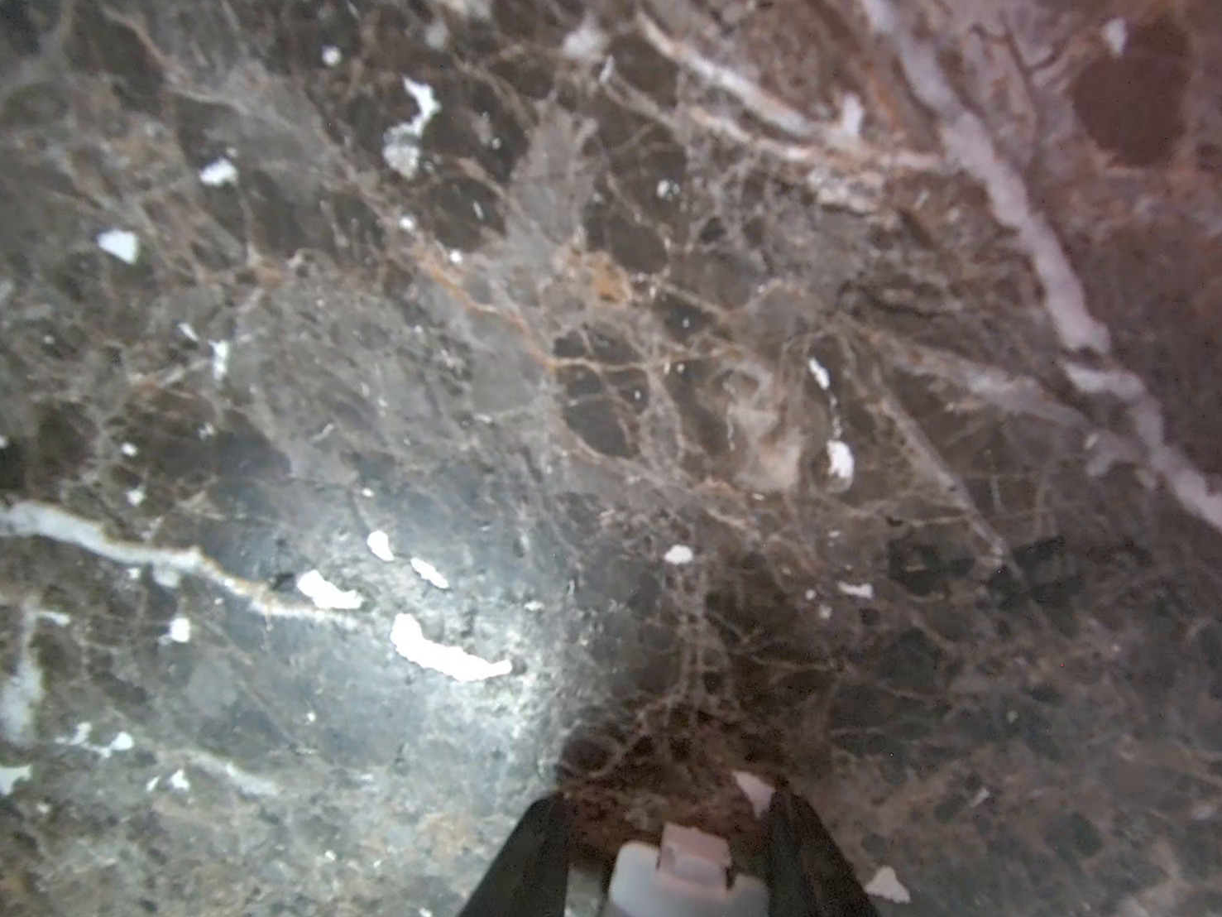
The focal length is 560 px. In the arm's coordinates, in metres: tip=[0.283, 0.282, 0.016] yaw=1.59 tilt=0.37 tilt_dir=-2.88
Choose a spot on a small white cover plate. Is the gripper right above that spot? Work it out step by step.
Small white cover plate: at (682, 909)
Where the gripper would land: (656, 829)
Error right in the image ≈ 0.005 m
Error up in the image ≈ -0.010 m
Image right, in the arm's axes = (cos(yaw), sin(yaw)) = (cos(1.59), sin(1.59)) = (-0.019, 1.000)
Image up, in the arm's axes = (-sin(yaw), cos(yaw)) = (-1.000, -0.019)
Move = error right × image right + error up × image up = 0.005 × (-0.019, 1.000) + (-0.010) × (-1.000, -0.019) = (0.010, 0.005) m
Goal = tip + move = (0.283, 0.282) + (0.010, 0.005) = (0.293, 0.287) m
Length of the move = √(0.010² + 0.005²) = 0.011 m
Lined up (within 0.02 m)? 0.011 < 0.02, so yes
